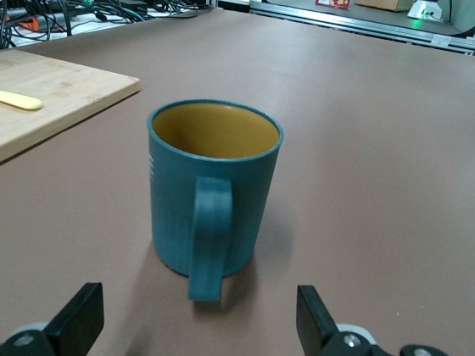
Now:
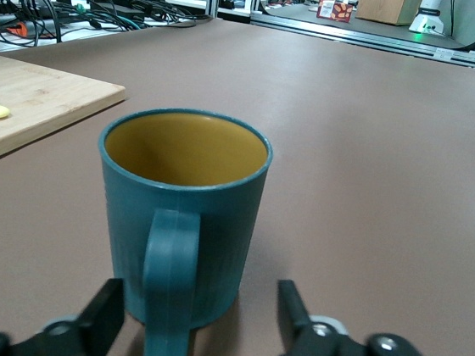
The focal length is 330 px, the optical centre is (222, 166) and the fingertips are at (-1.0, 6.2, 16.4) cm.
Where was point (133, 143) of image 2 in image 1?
[169, 127]
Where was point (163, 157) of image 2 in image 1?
[191, 139]
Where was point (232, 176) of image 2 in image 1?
[252, 152]
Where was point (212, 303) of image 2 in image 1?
[235, 256]
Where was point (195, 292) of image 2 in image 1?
[229, 239]
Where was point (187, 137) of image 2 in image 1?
[211, 123]
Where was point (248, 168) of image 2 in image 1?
[263, 146]
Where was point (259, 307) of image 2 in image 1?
[271, 261]
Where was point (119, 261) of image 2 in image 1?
[161, 222]
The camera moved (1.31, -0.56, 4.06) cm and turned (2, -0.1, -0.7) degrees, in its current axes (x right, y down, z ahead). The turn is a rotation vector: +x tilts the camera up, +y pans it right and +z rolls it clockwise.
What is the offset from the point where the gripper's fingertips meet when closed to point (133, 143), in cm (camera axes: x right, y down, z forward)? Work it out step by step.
Same point in image 1: (169, 127)
Lens distortion: small
Without the rotation = (169, 127) rotated by (-2, 0.1, 0.7) degrees = (170, 138)
Disparity in x = 170 − 133 = 37 px
Pixels from centre = 170 − 222 = -52 px
Depth = (focal length × move right − pixels from centre × move ahead) ÷ disparity = (330 × 1.31 − (-52) × 4.06) ÷ 37 = (432.3 − (-211.12)) ÷ 37 = 643.42 ÷ 37 = 17.4 cm
Right of the camera = (x − centre x) × depth ÷ focal length = (133 − 222) × 17.4 ÷ 330 = -4.7 cm
Down from the camera = (y − centre y) × depth ÷ focal length = (143 − 166) × 17.4 ÷ 330 = -1.2 cm
From the fingertips = (right, down, depth) − fingertips = (-4.7, -1.2, 17.4) − (-1.0, 6.2, 16.4) = (-3.7, -7.4, 1.0) cm
Between the fingers? no
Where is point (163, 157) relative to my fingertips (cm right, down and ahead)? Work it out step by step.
Same point in image 1: (191, 139)
Lens distortion: small
Without the rotation = (191, 139) rotated by (-2, 0.1, 0.7) degrees = (192, 150)
Disparity in x = 192 − 163 = 29 px
Pixels from centre = 192 − 222 = -30 px
Depth = (focal length × move right − pixels from centre × move ahead) ÷ disparity = (330 × 1.31 − (-30) × 4.06) ÷ 29 = (432.3 − (-121.8)) ÷ 29 = 554.1 ÷ 29 = 19.1 cm
Right of the camera = (x − centre x) × depth ÷ focal length = (163 − 222) × 19.1 ÷ 330 = -3.4 cm
Down from the camera = (y − centre y) × depth ÷ focal length = (157 − 166) × 19.1 ÷ 330 = -0.5 cm
From the fingertips = (right, down, depth) − fingertips = (-3.4, -0.5, 19.1) − (-1.0, 6.2, 16.4) = (-2.4, -6.7, 2.7) cm
Between the fingers? no
